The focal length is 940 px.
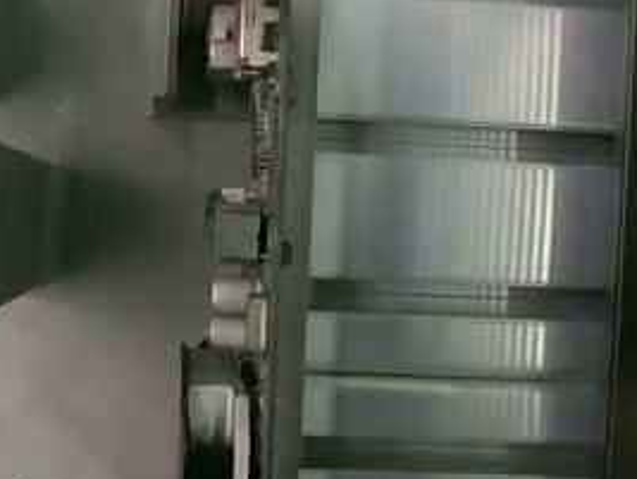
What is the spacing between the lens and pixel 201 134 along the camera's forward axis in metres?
0.226

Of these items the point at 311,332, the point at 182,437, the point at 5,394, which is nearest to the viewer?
the point at 182,437

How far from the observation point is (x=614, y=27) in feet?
0.811

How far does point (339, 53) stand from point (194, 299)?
0.071 metres

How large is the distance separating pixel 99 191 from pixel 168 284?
28 mm

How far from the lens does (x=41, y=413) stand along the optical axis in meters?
0.221

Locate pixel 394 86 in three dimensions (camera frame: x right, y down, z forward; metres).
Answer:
(0.019, -0.038, 0.240)

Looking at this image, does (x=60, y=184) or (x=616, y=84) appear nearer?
(x=60, y=184)

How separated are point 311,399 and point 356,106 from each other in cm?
7.5

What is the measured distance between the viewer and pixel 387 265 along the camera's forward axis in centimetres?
24.2

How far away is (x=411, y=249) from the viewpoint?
24.2cm

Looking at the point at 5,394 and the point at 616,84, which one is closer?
the point at 5,394

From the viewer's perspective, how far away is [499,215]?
0.245 meters

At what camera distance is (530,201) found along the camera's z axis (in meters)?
0.246

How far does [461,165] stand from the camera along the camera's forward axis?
24.3cm

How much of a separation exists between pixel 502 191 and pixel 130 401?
0.351ft

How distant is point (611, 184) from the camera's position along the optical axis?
0.797ft

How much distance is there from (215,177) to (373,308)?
52 mm

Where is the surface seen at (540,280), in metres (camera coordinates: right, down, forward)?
(0.056, 0.010, 0.247)

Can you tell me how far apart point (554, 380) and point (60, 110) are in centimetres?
14.2

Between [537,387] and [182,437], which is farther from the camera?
[537,387]

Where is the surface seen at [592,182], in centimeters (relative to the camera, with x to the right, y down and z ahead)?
(6.9, -1.5, 24.8)

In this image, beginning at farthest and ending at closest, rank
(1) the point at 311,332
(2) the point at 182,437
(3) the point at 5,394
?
(1) the point at 311,332 > (3) the point at 5,394 > (2) the point at 182,437
